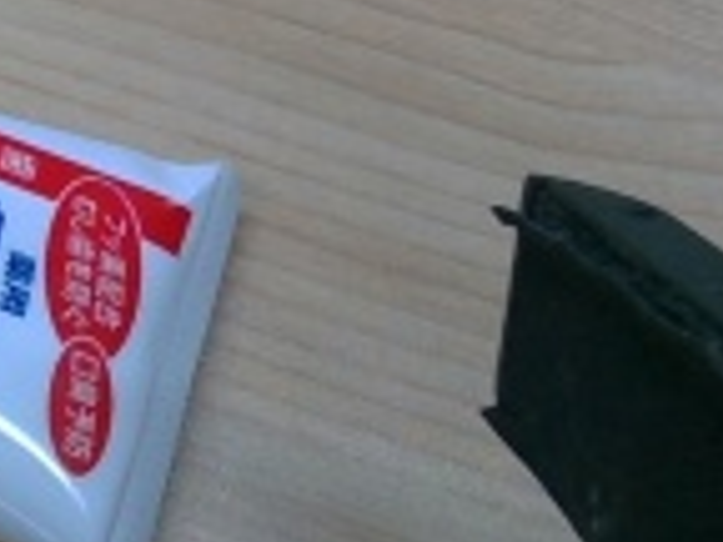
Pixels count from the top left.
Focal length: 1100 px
Need to know the nearer one: the surface at <72, 173> or the surface at <434, 293>.
The surface at <72, 173>
The surface at <72, 188> and the surface at <434, 293>: distance? Round it.
5 cm
Which has the lower depth value, the surface at <72, 188> or the surface at <87, 7>?
The surface at <72, 188>
Give me the depth of the surface at <705, 153>. Round it.
18 cm
